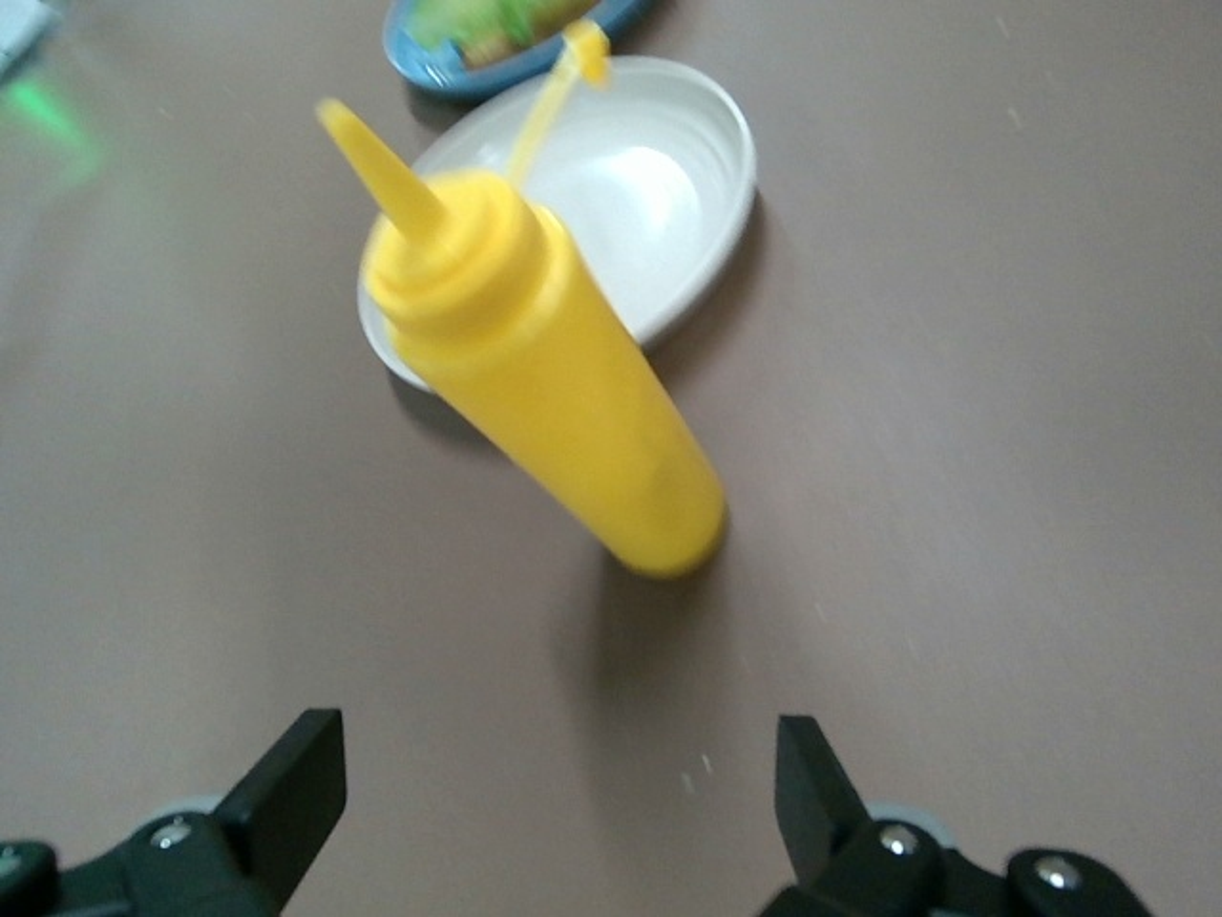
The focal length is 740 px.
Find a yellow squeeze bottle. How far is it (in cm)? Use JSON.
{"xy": [493, 306], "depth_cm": 14.7}
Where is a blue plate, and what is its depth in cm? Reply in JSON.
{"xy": [440, 71], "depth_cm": 44.7}
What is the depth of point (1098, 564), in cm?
21.7
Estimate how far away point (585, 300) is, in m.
0.163
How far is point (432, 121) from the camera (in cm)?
45.6
